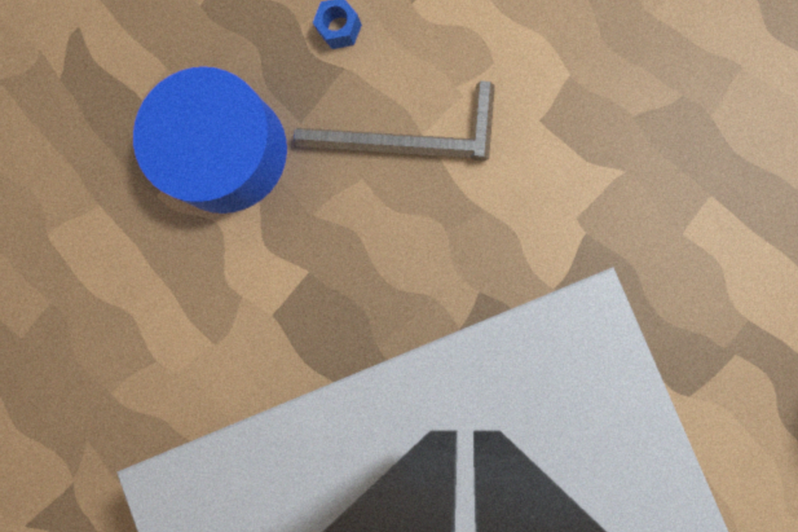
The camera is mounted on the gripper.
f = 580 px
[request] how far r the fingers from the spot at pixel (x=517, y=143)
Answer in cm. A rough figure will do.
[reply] 13
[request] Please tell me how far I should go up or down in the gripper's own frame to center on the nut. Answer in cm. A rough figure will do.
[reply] up: 14
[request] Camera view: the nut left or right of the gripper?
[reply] left
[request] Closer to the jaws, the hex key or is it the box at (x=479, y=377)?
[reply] box
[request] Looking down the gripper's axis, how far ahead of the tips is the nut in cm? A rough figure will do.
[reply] 11
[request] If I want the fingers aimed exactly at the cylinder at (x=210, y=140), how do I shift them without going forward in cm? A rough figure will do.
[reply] left: 10, up: 9
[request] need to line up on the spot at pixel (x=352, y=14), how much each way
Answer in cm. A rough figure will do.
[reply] left: 5, up: 14
